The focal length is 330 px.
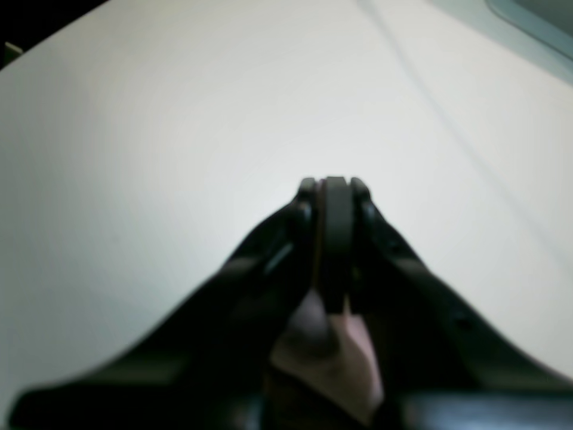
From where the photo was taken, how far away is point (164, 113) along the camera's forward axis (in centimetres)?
26.8

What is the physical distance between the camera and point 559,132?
33.7cm

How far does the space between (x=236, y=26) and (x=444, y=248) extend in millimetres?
284

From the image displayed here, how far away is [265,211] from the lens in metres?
0.240

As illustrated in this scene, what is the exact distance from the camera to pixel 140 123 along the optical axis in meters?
0.260

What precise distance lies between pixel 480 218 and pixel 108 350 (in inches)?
11.16

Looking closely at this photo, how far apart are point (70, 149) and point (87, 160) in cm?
1.5

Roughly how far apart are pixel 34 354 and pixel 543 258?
361mm

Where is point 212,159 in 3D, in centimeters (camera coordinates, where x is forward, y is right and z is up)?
(25.4, -5.4, 4.2)

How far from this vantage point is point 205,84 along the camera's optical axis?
0.287 m

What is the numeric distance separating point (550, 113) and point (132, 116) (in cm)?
44.2

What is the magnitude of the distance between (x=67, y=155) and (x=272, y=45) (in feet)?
0.661

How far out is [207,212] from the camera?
23.4cm

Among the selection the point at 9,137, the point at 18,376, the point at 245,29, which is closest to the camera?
the point at 18,376

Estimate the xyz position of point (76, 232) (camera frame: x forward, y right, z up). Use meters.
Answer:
(0.217, -0.128, -0.011)

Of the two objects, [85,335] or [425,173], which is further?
[425,173]

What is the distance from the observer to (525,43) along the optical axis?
412 millimetres

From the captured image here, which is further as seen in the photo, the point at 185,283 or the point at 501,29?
the point at 501,29

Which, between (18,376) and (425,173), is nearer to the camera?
(18,376)

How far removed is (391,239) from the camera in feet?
0.287

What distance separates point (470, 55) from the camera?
373mm

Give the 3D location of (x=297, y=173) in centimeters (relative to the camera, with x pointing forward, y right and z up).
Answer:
(25.9, 1.0, 3.3)

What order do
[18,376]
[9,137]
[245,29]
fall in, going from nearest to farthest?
[18,376] → [9,137] → [245,29]
